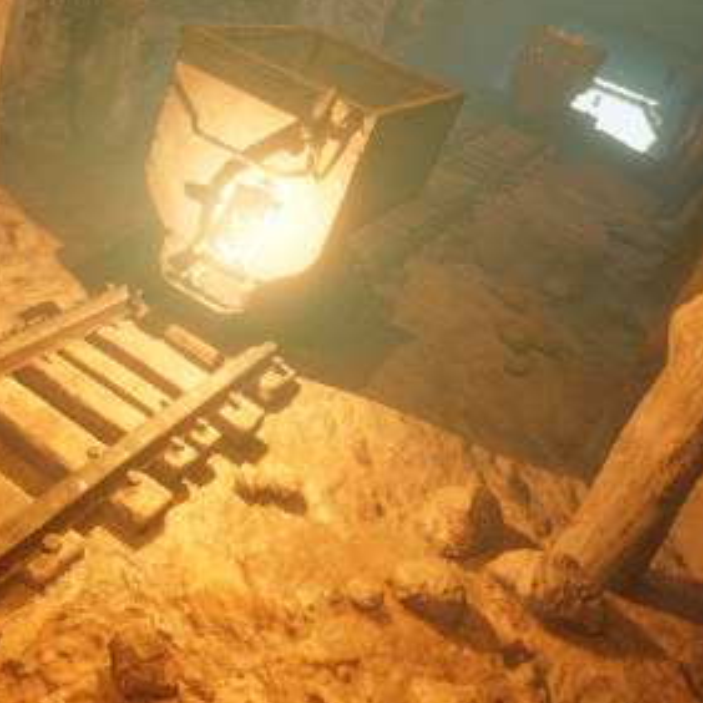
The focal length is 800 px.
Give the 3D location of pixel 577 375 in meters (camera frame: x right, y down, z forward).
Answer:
(1.50, 0.11, 5.76)

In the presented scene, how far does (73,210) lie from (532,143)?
8.11m

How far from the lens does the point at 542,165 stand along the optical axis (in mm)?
11695

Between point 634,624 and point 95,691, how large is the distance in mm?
2219

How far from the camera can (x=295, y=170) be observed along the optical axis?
3371mm

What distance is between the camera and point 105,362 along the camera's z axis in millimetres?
3563

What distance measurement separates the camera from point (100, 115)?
5.43 meters

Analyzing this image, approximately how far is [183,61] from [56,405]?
64.7 inches

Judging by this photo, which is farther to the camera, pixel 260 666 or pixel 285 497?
pixel 285 497

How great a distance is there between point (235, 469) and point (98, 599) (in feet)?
3.45

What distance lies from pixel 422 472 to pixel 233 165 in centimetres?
174

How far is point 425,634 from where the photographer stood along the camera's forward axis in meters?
3.24

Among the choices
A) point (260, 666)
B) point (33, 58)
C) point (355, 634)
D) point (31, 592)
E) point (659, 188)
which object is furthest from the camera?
point (659, 188)

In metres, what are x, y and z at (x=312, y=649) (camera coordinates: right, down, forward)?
(-0.16, 0.99, 2.93)

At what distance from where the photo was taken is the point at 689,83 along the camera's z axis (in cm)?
2158

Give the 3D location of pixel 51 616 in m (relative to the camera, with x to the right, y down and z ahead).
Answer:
(-0.94, 0.80, 2.53)

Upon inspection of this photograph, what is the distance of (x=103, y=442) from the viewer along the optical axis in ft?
11.1

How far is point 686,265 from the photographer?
6797 mm

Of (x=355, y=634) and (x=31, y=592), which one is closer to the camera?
(x=31, y=592)

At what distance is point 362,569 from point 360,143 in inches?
68.3

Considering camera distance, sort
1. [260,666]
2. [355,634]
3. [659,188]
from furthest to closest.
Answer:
[659,188] > [355,634] > [260,666]

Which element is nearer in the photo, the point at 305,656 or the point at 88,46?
the point at 305,656

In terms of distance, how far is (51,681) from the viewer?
2.34 meters
